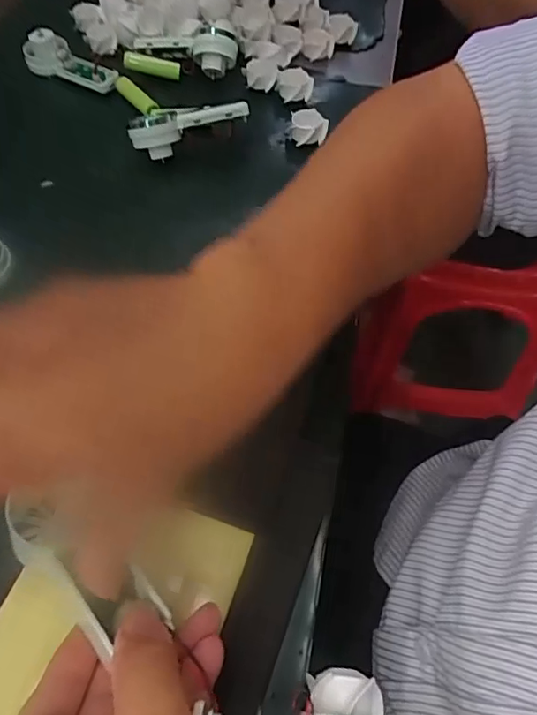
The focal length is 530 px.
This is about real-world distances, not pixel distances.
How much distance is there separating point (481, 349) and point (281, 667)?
103.4 centimetres

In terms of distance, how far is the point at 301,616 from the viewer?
25.6 cm

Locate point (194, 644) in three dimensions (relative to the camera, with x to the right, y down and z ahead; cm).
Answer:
(-3.0, 11.5, 21.2)

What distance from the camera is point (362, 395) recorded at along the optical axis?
1.015m

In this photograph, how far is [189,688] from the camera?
203 millimetres

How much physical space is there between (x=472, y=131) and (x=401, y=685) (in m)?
0.289

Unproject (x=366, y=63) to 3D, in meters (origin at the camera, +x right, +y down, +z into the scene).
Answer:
(0.092, -0.279, 0.501)

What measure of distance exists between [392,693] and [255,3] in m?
0.557

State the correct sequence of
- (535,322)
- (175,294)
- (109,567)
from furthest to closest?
(535,322) → (109,567) → (175,294)

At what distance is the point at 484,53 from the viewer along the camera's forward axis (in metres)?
0.271

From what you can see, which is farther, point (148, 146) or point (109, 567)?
point (148, 146)

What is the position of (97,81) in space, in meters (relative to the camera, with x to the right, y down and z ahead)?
(-0.148, -0.240, 0.461)

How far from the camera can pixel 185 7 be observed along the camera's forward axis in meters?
0.460

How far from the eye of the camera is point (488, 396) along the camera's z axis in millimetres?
971

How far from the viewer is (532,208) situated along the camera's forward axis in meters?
0.273

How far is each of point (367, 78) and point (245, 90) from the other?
11.5 centimetres

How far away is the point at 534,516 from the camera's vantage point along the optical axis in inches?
10.61

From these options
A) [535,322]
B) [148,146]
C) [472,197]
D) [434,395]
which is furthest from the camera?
[434,395]

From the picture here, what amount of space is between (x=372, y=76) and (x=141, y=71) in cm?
20.9

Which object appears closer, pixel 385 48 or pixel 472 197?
pixel 472 197

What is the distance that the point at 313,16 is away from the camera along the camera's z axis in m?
0.501

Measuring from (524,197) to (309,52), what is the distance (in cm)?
31.6

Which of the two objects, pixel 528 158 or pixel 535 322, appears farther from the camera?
pixel 535 322
